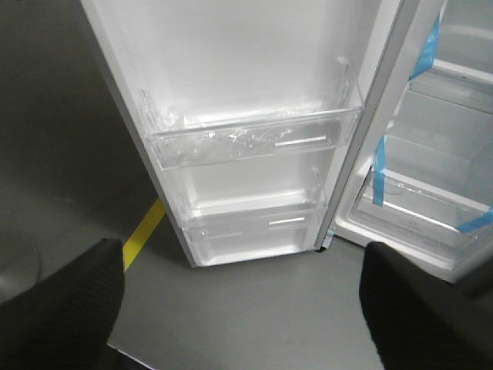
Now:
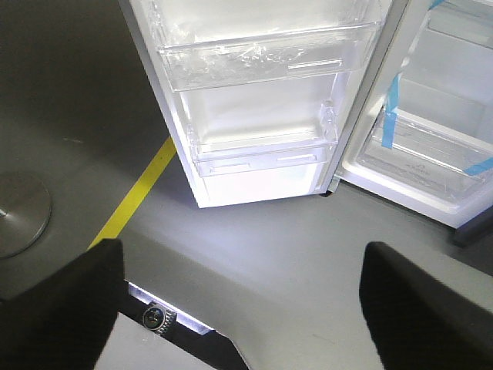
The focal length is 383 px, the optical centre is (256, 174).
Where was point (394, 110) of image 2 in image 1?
[383, 171]
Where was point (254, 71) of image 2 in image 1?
[242, 150]
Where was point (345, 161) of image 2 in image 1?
[338, 217]
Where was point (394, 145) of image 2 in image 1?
[384, 203]
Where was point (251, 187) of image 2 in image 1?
[244, 247]
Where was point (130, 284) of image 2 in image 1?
[120, 350]
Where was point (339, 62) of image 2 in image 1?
[324, 139]
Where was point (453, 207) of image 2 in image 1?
[448, 263]
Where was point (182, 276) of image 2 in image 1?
[174, 341]
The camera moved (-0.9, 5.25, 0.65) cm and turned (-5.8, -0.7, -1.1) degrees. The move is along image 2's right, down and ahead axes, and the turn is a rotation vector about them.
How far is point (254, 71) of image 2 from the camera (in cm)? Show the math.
In image 1: (242, 150)
Lens distortion: small
Corrected for the turn = (242, 150) rotated by (5.8, 0.7, 1.1) degrees = (247, 110)
Disparity in y = 110 - 71 = 39 px
Pixels from centre = 110 - 174 = -64 px
Depth = (focal length · move down - pixels from centre · move ahead) / disparity = (383 · 5.25 - (-64) · 0.65) / 39 = (2010.75 - (-41.6)) / 39 = 2052.35 / 39 = 52.6 cm
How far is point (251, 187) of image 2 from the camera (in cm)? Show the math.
In image 1: (244, 247)
Lens distortion: small
Corrected for the turn = (244, 247) rotated by (5.8, 0.7, 1.1) degrees = (248, 207)
Disparity in y = 207 - 187 = 20 px
Pixels from centre = 207 - 174 = 33 px
Depth = (focal length · move down - pixels from centre · move ahead) / disparity = (383 · 5.25 - 33 · 0.65) / 20 = (2010.75 - 21.45) / 20 = 1989.3 / 20 = 99.5 cm
